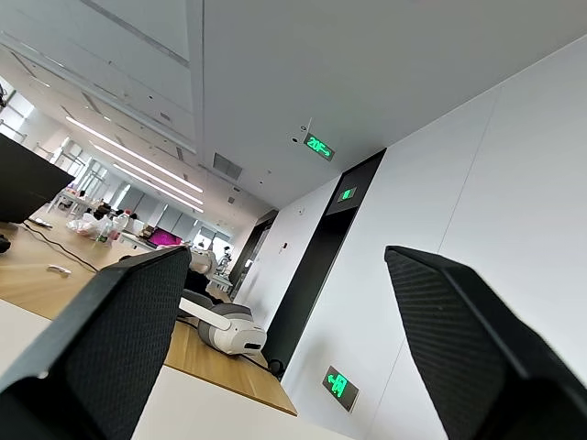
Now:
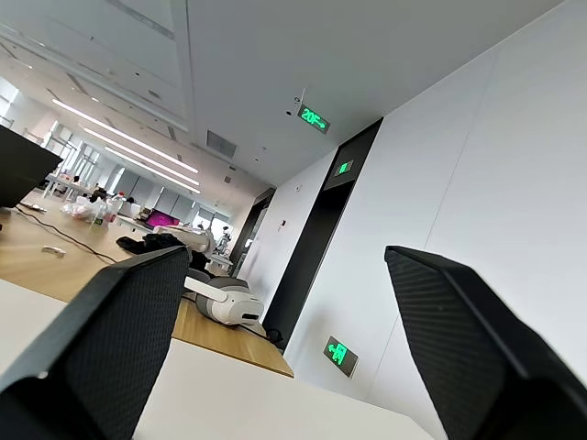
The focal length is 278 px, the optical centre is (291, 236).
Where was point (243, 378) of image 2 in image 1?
[246, 416]
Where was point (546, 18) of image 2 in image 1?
[547, 61]
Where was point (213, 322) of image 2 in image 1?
[214, 351]
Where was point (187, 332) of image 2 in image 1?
[188, 360]
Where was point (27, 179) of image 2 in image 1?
[37, 195]
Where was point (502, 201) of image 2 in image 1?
[506, 235]
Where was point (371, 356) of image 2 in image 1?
[371, 391]
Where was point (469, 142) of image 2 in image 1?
[471, 176]
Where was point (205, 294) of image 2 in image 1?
[208, 321]
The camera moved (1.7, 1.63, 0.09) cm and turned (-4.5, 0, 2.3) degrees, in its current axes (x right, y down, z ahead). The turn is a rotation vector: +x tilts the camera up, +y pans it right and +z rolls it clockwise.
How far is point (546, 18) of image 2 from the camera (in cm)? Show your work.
In image 1: (547, 61)
Lens distortion: too large to triangulate
Estimated depth ≈ 125.3 cm
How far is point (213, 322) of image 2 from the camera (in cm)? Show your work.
In image 1: (214, 351)
Lens distortion: small
With the camera's turn undone = (214, 351) rotated by (4.5, 0, -2.3) degrees = (220, 329)
Parallax in x = 220 − 213 = 7 px, too small to triangulate
Estimated depth ≈ 64.9 cm
